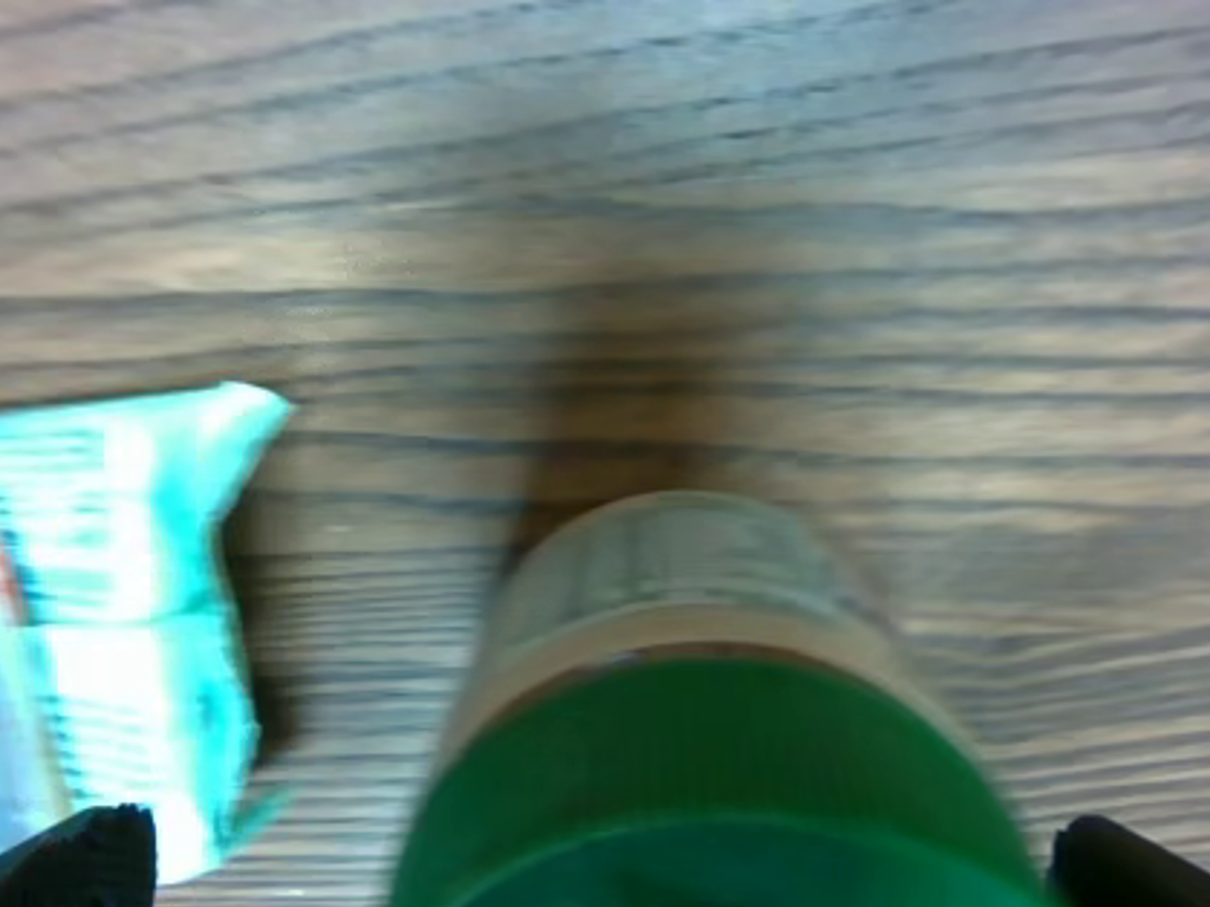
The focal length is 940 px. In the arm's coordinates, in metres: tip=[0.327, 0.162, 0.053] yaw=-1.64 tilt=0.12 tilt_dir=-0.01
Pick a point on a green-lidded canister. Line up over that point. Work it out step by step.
Green-lidded canister: pixel (717, 862)
Where the gripper would land: (608, 618)
Error right in the image ≈ 0.009 m
Error up in the image ≈ 0.021 m (measured parallel to the ground, though from here the point appears below the landing spot)
Image right, in the arm's axes = (cos(yaw), sin(yaw)) = (cos(-1.64), sin(-1.64)) = (-0.069, -0.998)
Image up, in the arm's axes = (-sin(yaw), cos(yaw)) = (0.998, -0.069)
Move = error right × image right + error up × image up = 0.009 × (-0.069, -0.998) + 0.021 × (0.998, -0.069) = (0.020, -0.010) m
Target = tip + move = (0.327, 0.162) + (0.020, -0.010) = (0.347, 0.152) m
Length of the move = √(0.020² + (-0.010)²) = 0.022 m
Lined up already (within 0.02 m)? 0.022 ≥ 0.02, so no
